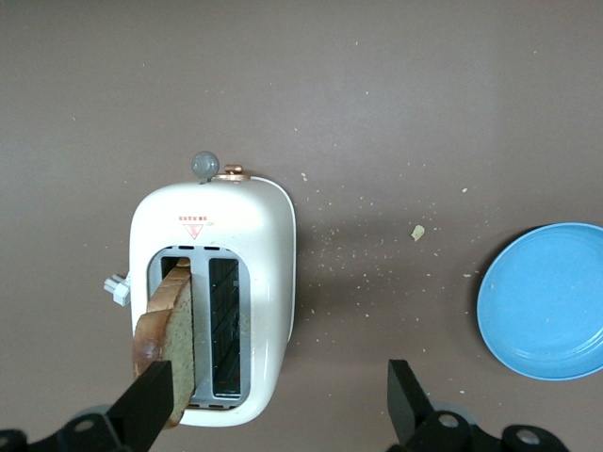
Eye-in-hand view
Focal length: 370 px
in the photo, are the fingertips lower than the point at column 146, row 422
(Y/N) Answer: N.
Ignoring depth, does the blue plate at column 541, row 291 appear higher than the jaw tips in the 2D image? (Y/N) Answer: Y.
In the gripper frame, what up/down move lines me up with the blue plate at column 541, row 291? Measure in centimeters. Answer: It's 3.9 cm down.
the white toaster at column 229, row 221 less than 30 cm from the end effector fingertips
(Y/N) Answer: Y
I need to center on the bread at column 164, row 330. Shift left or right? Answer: Left, that's it.
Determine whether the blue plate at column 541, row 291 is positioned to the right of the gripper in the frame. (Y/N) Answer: Y
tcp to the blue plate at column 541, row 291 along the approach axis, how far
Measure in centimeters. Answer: Close to 28.5 cm.
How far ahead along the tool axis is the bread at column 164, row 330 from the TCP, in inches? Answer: Around 3.4 in to go.
